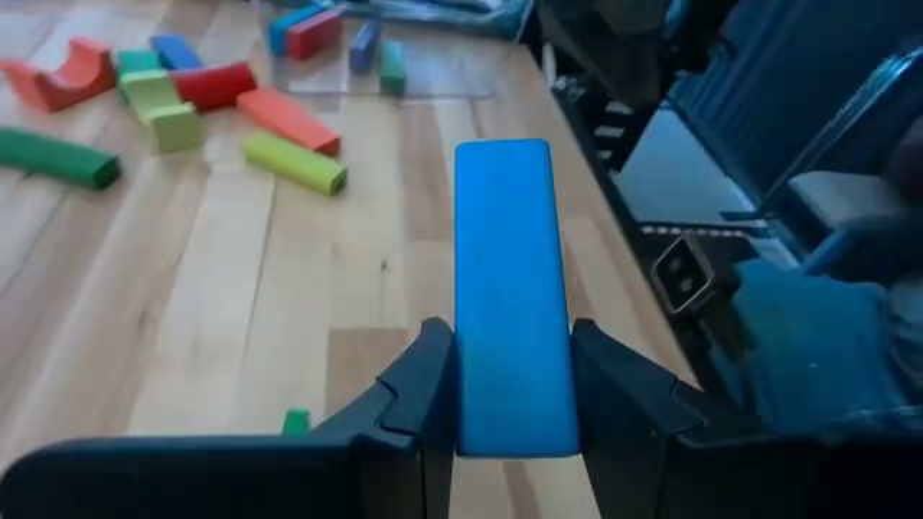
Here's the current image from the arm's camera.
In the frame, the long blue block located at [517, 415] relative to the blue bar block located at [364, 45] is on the right.
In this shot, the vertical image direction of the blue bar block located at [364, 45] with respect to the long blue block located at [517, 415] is up.
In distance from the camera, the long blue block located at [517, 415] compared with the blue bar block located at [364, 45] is closer.
